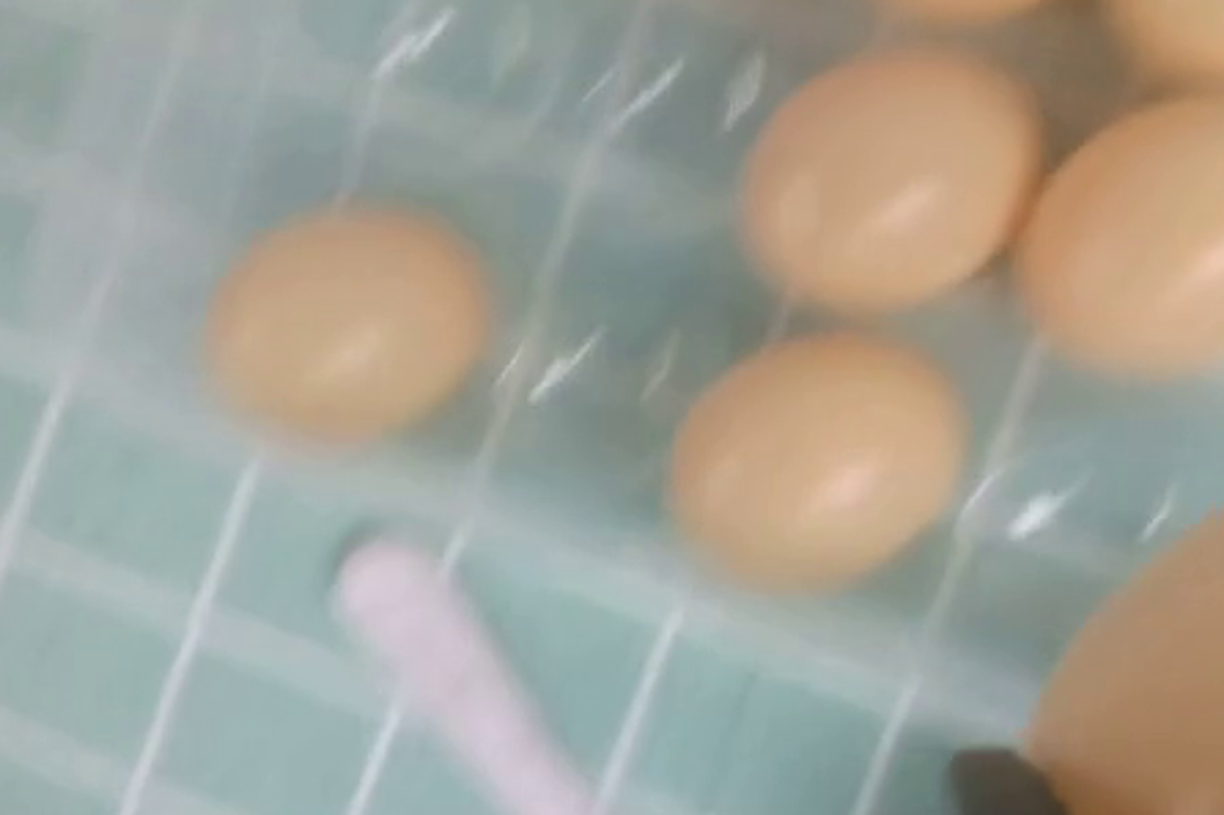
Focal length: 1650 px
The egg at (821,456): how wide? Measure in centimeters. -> I'd estimate 5.1 centimeters.
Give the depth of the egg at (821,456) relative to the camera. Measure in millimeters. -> It's 277 millimeters away.
